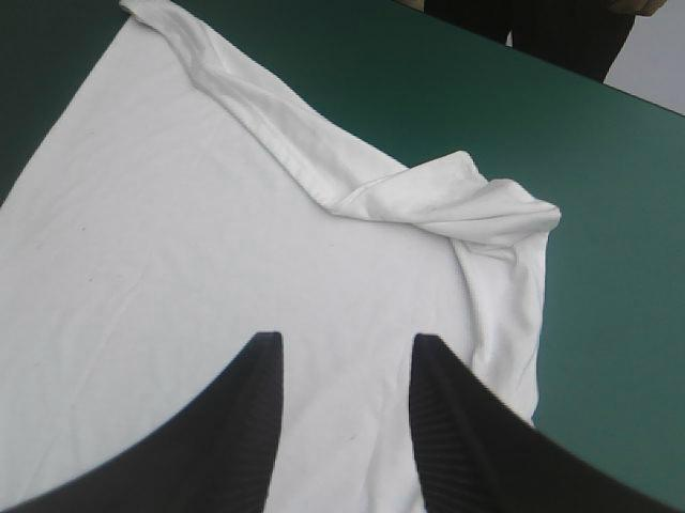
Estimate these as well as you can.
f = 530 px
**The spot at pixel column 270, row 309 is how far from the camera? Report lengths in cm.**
45.8 cm.

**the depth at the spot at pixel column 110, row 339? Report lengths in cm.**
44.9 cm.

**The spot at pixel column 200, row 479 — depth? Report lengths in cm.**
6.5 cm.

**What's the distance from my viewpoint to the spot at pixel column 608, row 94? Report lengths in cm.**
54.9 cm.

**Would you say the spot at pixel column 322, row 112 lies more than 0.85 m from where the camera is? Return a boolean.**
False

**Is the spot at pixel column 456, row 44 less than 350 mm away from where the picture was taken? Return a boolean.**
False

